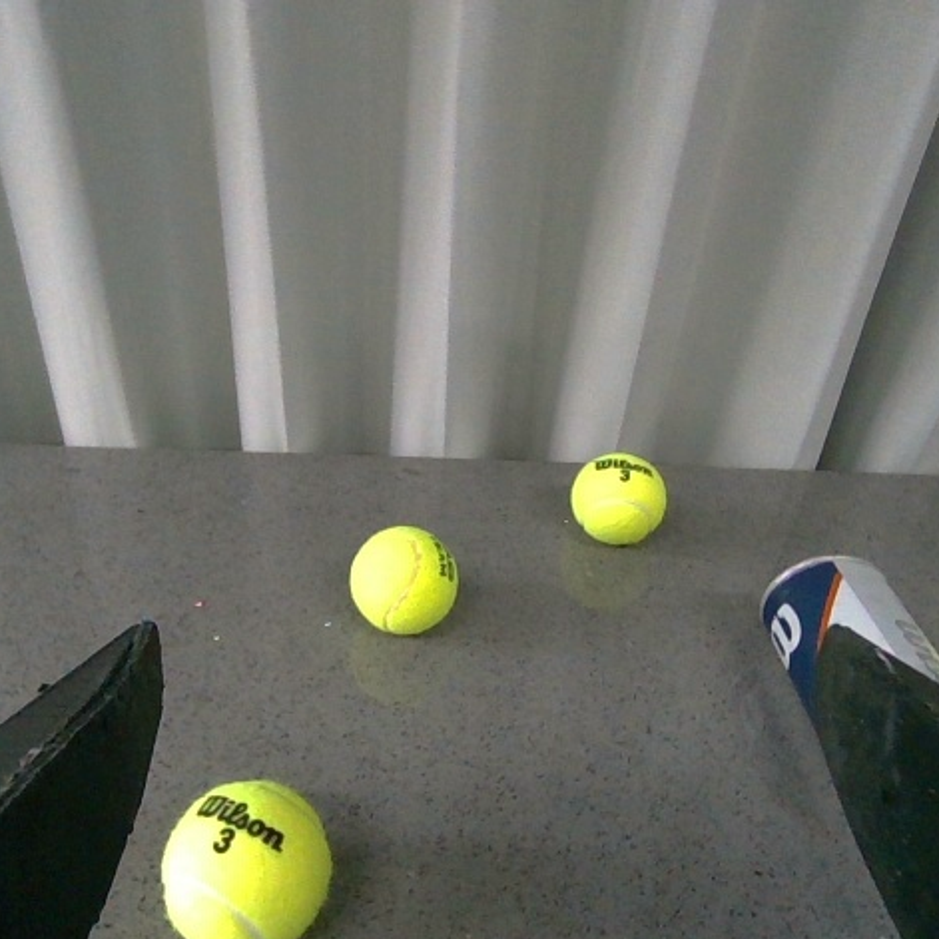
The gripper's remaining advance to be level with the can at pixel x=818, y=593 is 25 cm.
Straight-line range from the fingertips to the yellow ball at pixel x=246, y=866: 24 cm.
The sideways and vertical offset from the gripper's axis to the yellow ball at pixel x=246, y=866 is 7 cm left and 21 cm down.
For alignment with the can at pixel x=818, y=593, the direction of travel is right.
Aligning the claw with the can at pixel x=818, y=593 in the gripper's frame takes 21 cm right and 18 cm down.
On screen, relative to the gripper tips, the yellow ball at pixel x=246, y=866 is lower.
